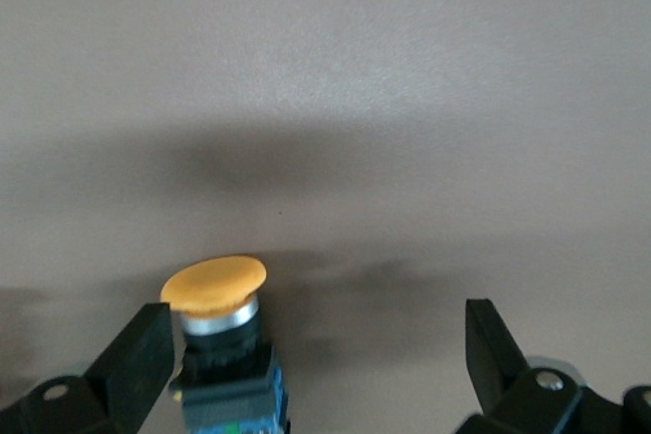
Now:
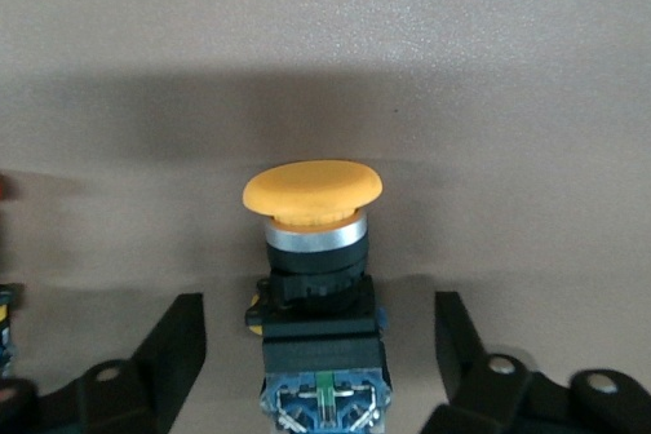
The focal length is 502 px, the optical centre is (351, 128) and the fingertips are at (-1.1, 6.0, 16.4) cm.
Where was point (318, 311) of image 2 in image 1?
[223, 377]
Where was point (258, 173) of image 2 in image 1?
[175, 273]
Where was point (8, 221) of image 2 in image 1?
out of view
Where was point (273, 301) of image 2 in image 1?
[188, 374]
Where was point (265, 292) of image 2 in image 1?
[184, 365]
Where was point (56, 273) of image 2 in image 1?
[22, 366]
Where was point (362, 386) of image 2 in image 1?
[261, 431]
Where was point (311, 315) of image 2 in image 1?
[218, 381]
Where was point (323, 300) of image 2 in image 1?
[226, 368]
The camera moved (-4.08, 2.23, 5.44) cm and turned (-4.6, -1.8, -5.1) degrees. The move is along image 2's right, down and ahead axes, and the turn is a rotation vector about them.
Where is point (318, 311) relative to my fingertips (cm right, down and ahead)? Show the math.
In image 1: (223, 377)
Lens distortion: small
With the camera's turn undone = (223, 377) rotated by (4.6, 1.8, 5.1) degrees = (225, 316)
Shift in x = 225 - 318 = -93 px
Pixels from centre = 225 - 351 = -126 px
Depth = (focal length * move right - pixels from centre * move ahead) / shift = (502 * (-4.08) - (-126) * 5.44) / (-93) = (-2048.16 - (-685.44)) / (-93) = -1362.72 / (-93) = 14.7 cm
Right of the camera = (x - centre x) * depth / focal length = (318 - 351) * 14.7 / 502 = -1.0 cm
Down from the camera = (y - centre y) * depth / focal length = (311 - 128) * 14.7 / 502 = 5.4 cm
Offset = (right, down, depth) - fingertips = (-1.0, 5.4, 14.7) - (-1.1, 6.0, 16.4) = (0.1, -0.6, -1.7) cm
If I closed now, would that point be between the fingertips? yes
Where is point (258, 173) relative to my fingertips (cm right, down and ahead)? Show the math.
In image 1: (175, 273)
Lens distortion: small
With the camera's turn undone = (175, 273) rotated by (4.6, 1.8, 5.1) degrees = (186, 214)
Shift in x = 186 - 258 = -72 px
Pixels from centre = 186 - 351 = -165 px
Depth = (focal length * move right - pixels from centre * move ahead) / shift = (502 * (-4.08) - (-165) * 5.44) / (-72) = (-2048.16 - (-897.6)) / (-72) = -1150.56 / (-72) = 16.0 cm
Right of the camera = (x - centre x) * depth / focal length = (258 - 351) * 16.0 / 502 = -3.0 cm
Down from the camera = (y - centre y) * depth / focal length = (173 - 128) * 16.0 / 502 = 1.4 cm
Offset = (right, down, depth) - fingertips = (-3.0, 1.4, 16.0) - (-1.1, 6.0, 16.4) = (-1.9, -4.6, -0.4) cm
If I closed now, would that point be between the fingertips? no
